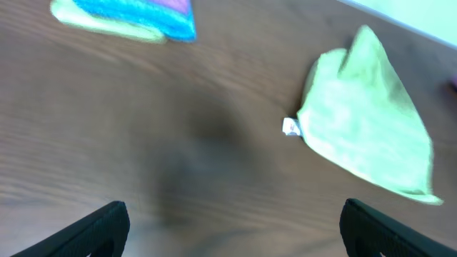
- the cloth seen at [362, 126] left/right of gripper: right
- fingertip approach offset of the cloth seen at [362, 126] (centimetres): 29.7
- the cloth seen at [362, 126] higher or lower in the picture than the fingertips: higher
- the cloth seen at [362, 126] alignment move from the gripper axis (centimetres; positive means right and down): 23.3, 10.2
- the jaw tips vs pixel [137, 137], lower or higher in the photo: lower
